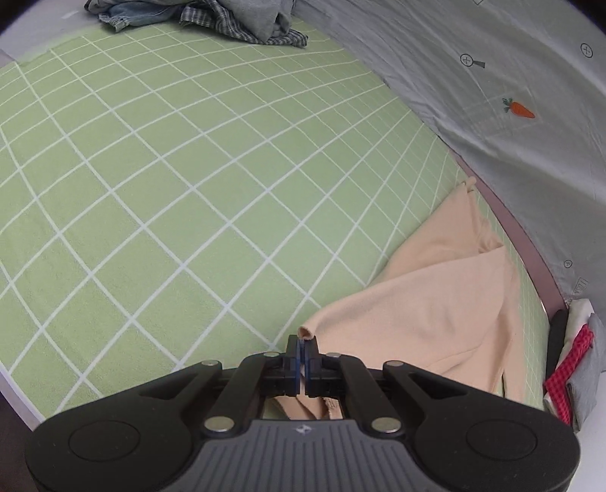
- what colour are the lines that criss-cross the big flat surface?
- they're white.
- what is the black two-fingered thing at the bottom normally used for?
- it's used for gripping and picking things up.
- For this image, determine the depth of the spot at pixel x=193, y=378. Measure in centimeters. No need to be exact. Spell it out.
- Eight centimetres.
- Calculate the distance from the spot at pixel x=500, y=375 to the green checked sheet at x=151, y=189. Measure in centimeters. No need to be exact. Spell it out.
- Forty-four centimetres.
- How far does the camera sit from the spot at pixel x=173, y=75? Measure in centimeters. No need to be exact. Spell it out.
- Twenty-one centimetres.
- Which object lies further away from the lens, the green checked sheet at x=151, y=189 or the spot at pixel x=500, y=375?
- The spot at pixel x=500, y=375.
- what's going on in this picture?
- a black gripper is at the edge of a piece of cloth lying on a patterned surface, with more fabric items piled nearby.
